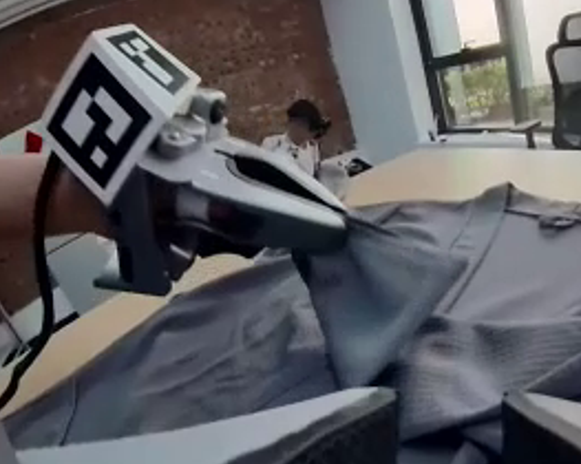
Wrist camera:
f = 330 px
> Camera-to-point at <281, 314> range? Use m. Round it. Tell me briefly.
The camera is 0.3 meters from the point at <281, 314>.
> When you look at this picture and think about how far things are from the camera, which would you say is nearer, the point at <449, 429> or the point at <352, 71>? Tell me briefly.
The point at <449, 429> is nearer the lens.
> distance from camera to the point at <372, 102>? Use m. Round it. Tell me briefly.
3.2 meters or so.
> Distance, the point at <252, 272> to the point at <328, 32>? Use m. Round it. Tell me briefly.
The distance is about 3.8 meters.
> the point at <328, 32> vs the point at <252, 272>, which is further away
Tell me briefly.
The point at <328, 32> is the farther one.
> How much distance separates the camera from the point at <252, 34>? Use m. Round it. Tell me briefly.
The depth is 3.2 meters.
